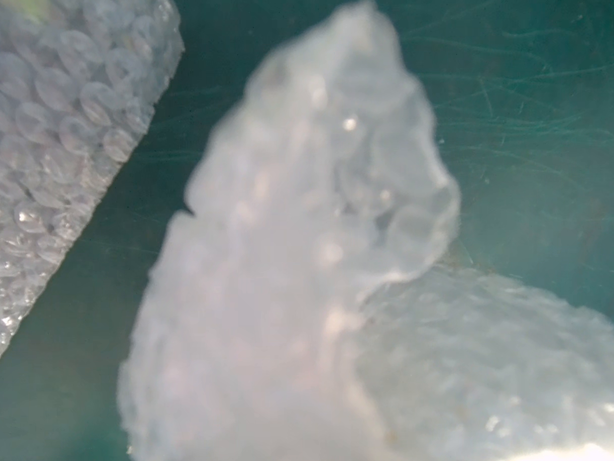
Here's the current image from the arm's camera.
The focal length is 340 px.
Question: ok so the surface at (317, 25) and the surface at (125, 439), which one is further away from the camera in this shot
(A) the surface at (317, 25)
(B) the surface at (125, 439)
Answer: B

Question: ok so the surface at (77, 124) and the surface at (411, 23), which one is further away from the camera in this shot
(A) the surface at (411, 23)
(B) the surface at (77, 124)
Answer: A

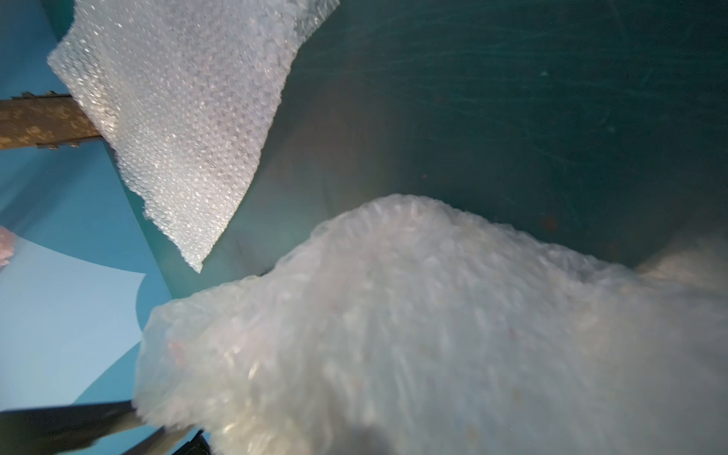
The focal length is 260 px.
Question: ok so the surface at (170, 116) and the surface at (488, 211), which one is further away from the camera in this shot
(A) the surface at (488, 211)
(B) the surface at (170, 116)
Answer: B

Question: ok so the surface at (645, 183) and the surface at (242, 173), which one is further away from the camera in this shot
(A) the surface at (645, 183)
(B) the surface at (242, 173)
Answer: B

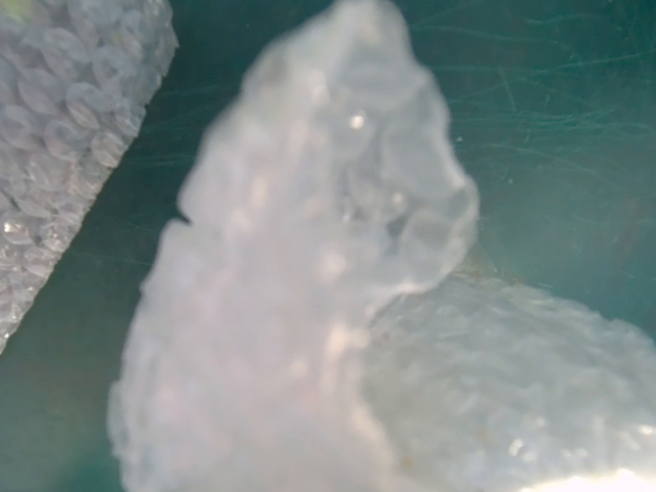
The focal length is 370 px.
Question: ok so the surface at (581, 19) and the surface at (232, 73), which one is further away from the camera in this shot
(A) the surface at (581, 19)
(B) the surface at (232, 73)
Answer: A

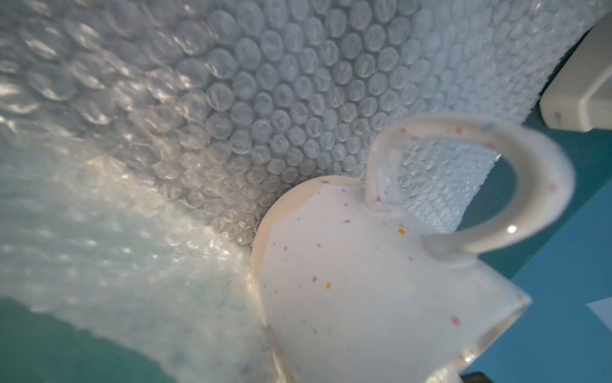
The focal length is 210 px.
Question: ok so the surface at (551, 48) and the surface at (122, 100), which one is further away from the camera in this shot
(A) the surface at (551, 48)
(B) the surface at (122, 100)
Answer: A

